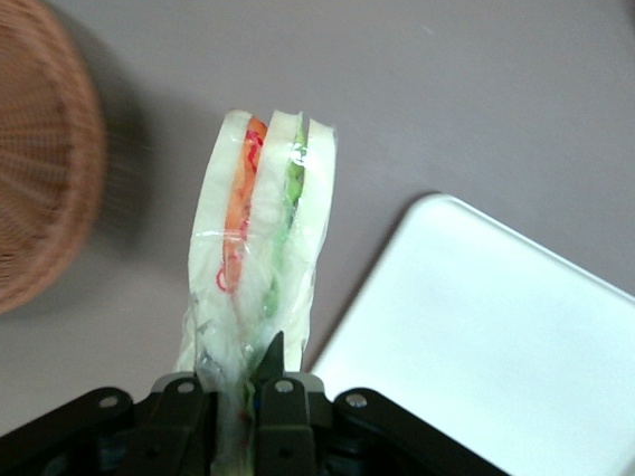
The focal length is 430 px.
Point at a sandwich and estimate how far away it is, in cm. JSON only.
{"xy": [261, 236], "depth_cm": 14.2}
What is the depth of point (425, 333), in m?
0.43
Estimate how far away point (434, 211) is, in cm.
40.5
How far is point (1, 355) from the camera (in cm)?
41.6
